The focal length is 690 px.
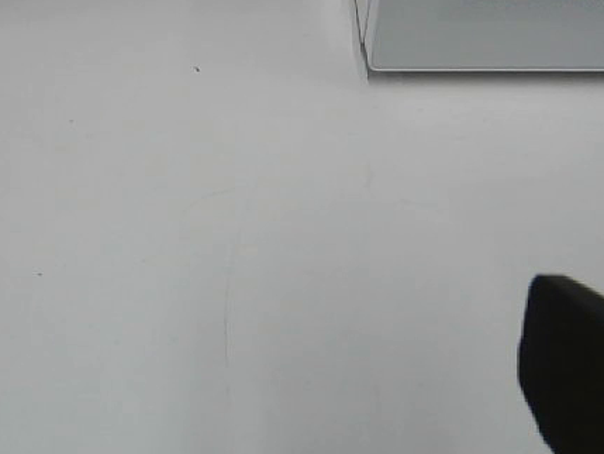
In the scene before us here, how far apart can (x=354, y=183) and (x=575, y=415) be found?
0.365 m

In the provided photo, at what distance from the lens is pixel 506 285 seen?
0.425m

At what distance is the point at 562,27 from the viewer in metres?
0.496

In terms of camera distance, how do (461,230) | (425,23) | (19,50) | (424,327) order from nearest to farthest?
(424,327) < (461,230) < (425,23) < (19,50)

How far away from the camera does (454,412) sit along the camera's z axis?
1.229ft

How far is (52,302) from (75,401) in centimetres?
6.6

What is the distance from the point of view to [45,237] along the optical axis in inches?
17.07

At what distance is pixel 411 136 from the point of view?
50.0 centimetres

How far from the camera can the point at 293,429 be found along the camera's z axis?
36.4 centimetres

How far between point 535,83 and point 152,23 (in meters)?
0.311

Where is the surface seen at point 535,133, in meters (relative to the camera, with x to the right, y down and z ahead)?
(0.165, -0.067, 0.506)

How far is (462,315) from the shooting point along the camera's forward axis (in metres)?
0.411

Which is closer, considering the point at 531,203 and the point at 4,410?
the point at 4,410

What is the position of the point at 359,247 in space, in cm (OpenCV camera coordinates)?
(3.6, 1.3, 43.8)

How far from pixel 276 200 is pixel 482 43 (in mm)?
190

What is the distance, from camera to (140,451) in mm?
353

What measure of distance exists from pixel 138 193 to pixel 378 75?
21.0cm

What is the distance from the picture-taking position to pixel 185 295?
1.349 ft

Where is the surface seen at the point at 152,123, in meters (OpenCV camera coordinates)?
(-0.109, -0.076, 0.501)

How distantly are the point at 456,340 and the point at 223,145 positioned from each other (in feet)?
0.678

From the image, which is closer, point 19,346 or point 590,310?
point 590,310

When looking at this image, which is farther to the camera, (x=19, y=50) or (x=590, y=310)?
(x=19, y=50)

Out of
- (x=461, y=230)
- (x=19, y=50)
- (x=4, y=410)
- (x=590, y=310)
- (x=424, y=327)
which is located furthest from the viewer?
(x=19, y=50)
